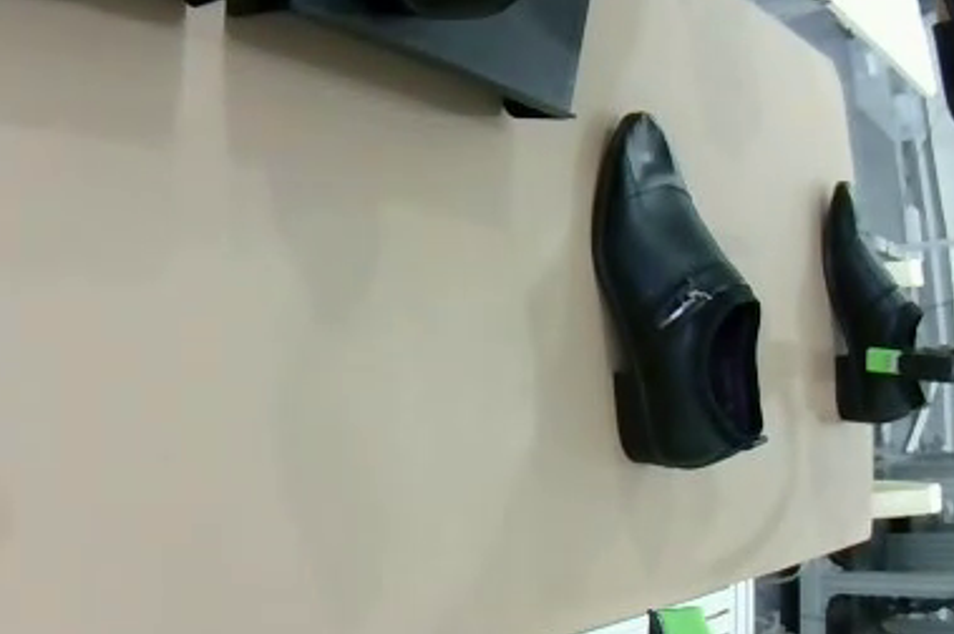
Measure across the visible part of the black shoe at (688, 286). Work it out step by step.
Actual size ≈ 10.4 cm
Edge pixels: (604, 299), (744, 279)
Size in the image = sqrt((744 - 604)^2 + (299 - 279)^2) = 141 px
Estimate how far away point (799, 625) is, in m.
2.683
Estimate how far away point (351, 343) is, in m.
0.515
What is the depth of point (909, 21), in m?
1.295
